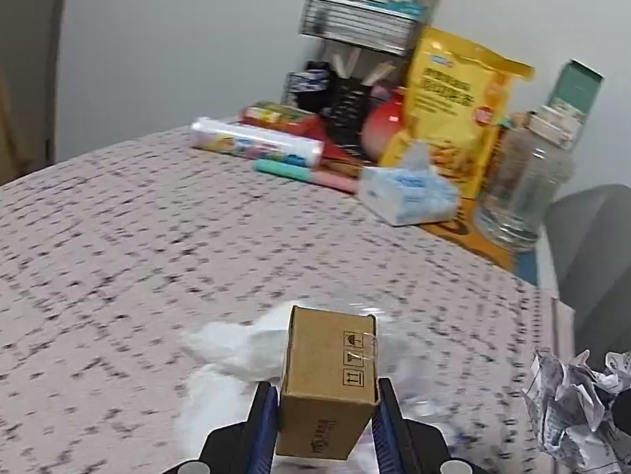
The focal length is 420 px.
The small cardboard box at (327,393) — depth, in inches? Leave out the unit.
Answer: 4.2
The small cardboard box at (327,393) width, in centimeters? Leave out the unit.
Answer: 2.5
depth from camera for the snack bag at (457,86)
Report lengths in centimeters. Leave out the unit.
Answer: 64.7
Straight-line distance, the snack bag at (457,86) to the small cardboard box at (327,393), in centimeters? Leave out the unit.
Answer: 69.7
